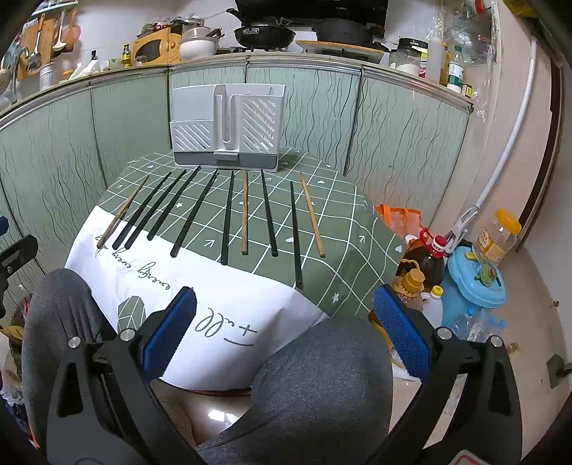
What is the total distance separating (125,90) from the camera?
60.0cm

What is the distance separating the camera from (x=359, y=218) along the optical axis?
13.27 inches

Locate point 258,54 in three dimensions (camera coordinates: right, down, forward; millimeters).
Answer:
(-98, -679, 656)

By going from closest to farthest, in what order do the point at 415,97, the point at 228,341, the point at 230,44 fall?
the point at 228,341, the point at 415,97, the point at 230,44

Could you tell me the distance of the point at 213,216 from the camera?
0.315m

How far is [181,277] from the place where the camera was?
0.220m

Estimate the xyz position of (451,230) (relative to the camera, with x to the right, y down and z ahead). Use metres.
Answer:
(0.595, 0.007, 0.615)

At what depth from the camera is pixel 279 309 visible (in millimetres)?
217

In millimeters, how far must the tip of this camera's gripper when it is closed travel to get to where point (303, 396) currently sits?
116

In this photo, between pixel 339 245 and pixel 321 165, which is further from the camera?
pixel 321 165

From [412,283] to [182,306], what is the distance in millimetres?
464

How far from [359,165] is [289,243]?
2.066 ft

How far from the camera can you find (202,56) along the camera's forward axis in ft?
2.362

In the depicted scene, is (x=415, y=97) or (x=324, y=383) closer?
(x=324, y=383)

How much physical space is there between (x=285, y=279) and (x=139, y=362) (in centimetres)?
19.0

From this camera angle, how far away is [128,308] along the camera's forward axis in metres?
0.184

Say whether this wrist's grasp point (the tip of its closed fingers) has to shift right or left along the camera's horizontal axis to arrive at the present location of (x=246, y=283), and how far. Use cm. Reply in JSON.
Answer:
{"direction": "left", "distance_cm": 4.1}

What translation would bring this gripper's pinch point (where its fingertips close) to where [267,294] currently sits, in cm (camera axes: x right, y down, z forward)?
(-1.8, 3.1, 9.1)

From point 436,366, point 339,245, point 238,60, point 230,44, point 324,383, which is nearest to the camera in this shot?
point 436,366

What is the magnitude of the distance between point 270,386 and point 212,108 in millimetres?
453

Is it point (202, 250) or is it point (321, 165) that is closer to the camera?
point (202, 250)

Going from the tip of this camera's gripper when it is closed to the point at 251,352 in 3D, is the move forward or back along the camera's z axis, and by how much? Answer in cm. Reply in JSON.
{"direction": "forward", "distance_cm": 6.9}

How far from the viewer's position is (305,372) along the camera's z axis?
17.5 centimetres

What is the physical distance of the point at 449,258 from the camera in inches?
23.72

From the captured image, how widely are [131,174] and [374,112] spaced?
2.523 ft

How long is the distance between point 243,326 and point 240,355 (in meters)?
0.033

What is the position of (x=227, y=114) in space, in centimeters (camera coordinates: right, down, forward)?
(-11.1, -22.5, 38.0)
